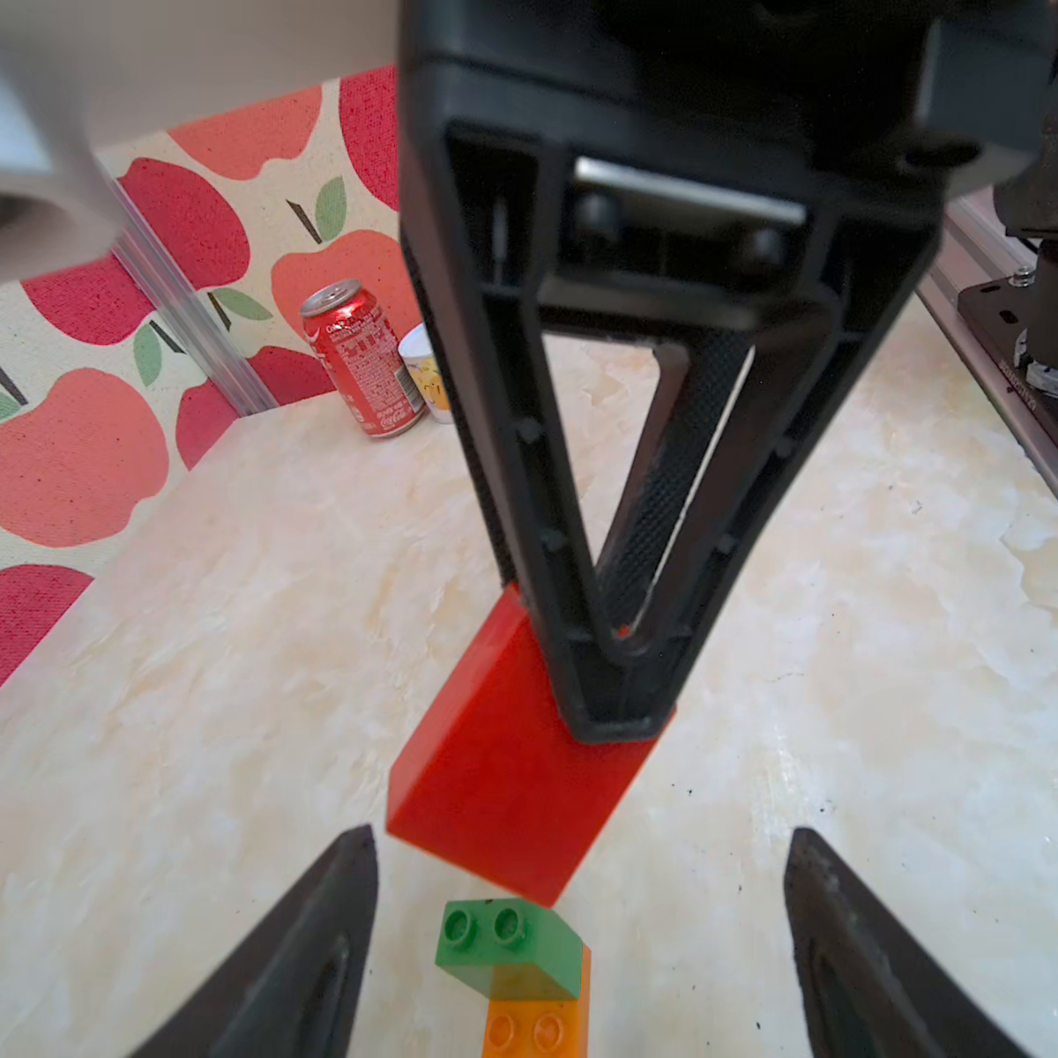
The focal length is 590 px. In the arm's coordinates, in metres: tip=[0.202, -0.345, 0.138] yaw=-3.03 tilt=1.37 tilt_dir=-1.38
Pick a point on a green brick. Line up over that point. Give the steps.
Green brick: at (511, 947)
Going straight down, the gripper lands at: (732, 1048)
Error right in the picture ≈ -0.046 m
Error up in the picture ≈ 0.012 m
Picture right, in the arm's axes = (cos(yaw), sin(yaw)) = (cos(-3.03), sin(-3.03)) = (-0.994, -0.111)
Picture up, in the arm's axes = (-sin(yaw), cos(yaw)) = (0.111, -0.994)
Move = error right × picture right + error up × picture up = -0.046 × (-0.994, -0.111) + 0.012 × (0.111, -0.994) = (0.047, -0.007) m
Goal = tip + move = (0.202, -0.345) + (0.047, -0.007) = (0.249, -0.352) m
Distance to move = √(0.047² + (-0.007)²) = 0.048 m
Lined up to begin with (within 0.02 m)? 0.048 ≥ 0.02, so no
